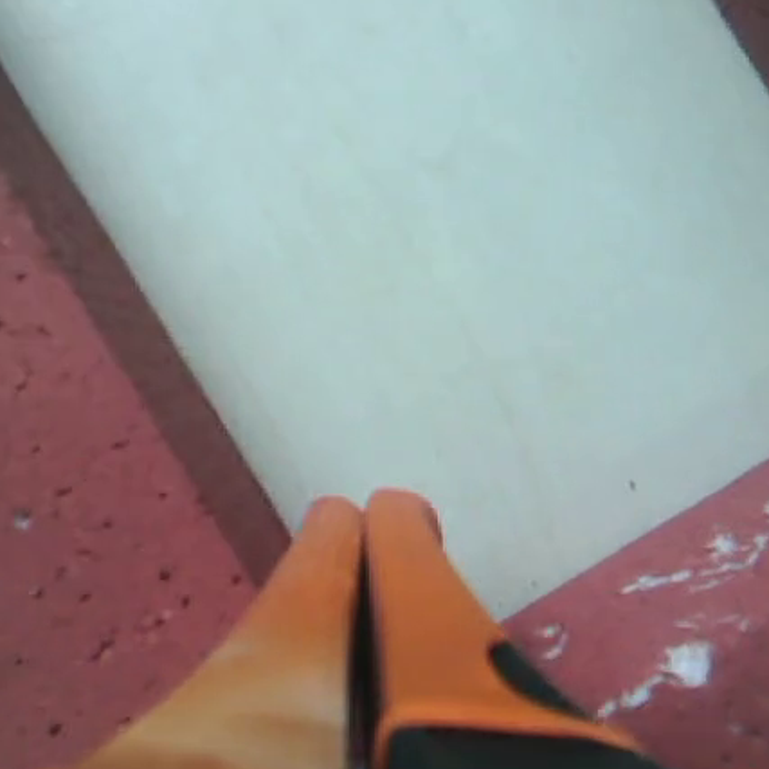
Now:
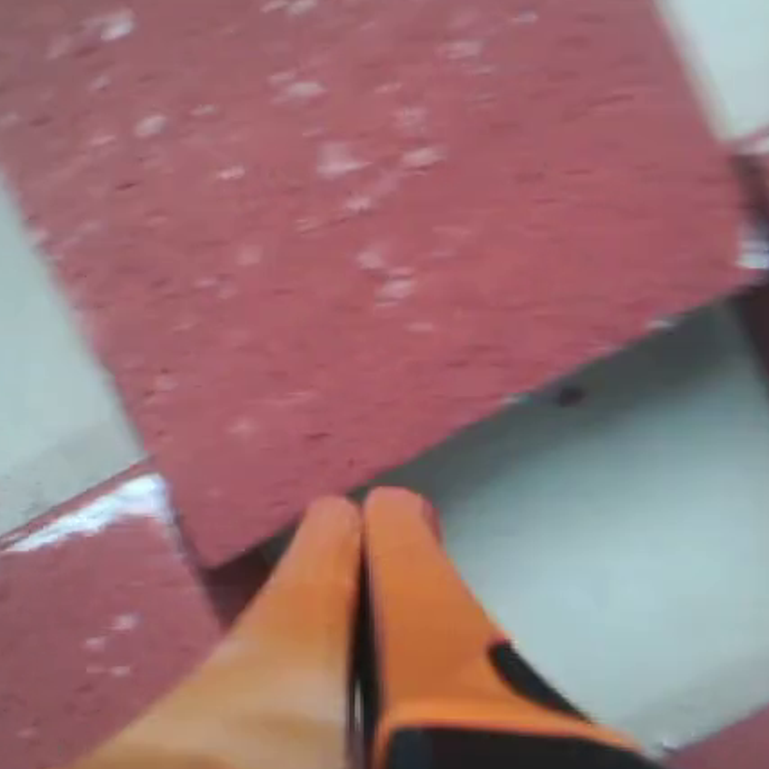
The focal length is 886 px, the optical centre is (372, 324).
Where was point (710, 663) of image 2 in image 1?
out of view
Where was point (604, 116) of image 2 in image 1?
hidden
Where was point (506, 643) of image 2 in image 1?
on the gripper
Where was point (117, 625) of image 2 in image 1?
out of view
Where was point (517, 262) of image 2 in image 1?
out of view
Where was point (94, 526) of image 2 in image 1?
out of view
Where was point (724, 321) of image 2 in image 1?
out of view
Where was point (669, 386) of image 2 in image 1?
out of view
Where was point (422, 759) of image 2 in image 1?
on the gripper
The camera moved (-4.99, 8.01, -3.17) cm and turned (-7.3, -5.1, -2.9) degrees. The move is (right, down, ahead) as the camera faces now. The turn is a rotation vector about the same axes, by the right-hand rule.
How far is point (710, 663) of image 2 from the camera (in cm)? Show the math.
Same point in image 1: out of view, so can't triangulate
Depth ≈ 21.4 cm
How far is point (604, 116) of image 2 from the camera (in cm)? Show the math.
Same point in image 1: hidden, so can't triangulate
Depth ≈ 15.9 cm
